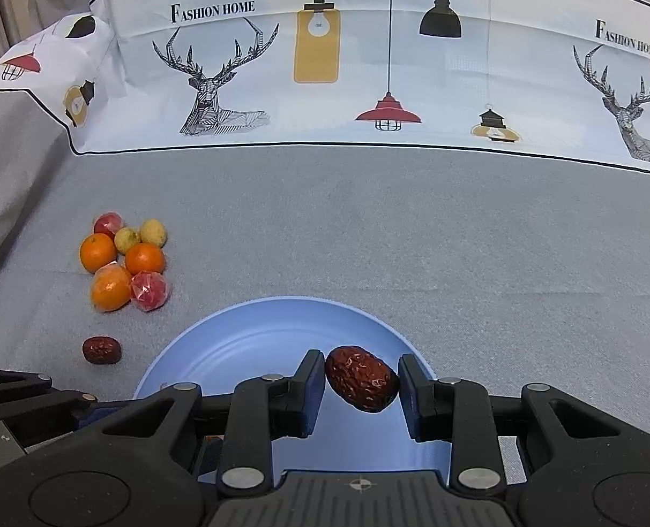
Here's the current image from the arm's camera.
Out of point (485,111) and point (208,283), the one further from the camera is point (485,111).
Out of point (55,162) and point (327,458), the one further from the camera is point (55,162).
Out of point (423,524) and point (374,286), the one further from the camera is point (374,286).
Looking through the camera, point (581,21) is about 15.9in away.
distance from point (374,286) to point (208,283) is roughly 5.4in
